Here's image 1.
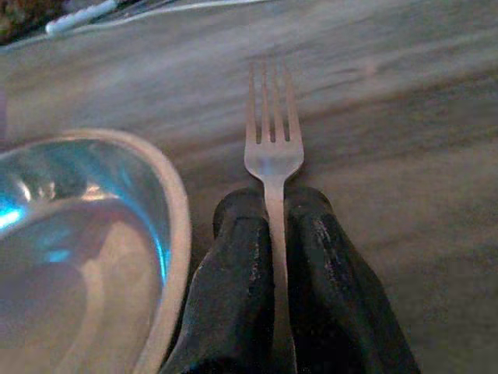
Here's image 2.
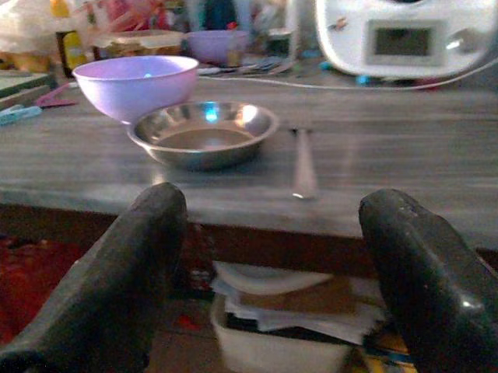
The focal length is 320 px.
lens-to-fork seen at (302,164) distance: 30.9cm
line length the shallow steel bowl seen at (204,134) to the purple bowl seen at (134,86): 8.5cm
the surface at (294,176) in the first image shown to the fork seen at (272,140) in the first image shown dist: 2.2cm
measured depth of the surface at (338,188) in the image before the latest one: 11.4cm
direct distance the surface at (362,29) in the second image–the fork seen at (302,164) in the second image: 36.2cm
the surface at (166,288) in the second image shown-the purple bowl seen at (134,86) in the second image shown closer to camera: The surface at (166,288) in the second image shown
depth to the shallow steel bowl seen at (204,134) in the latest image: 34.5cm
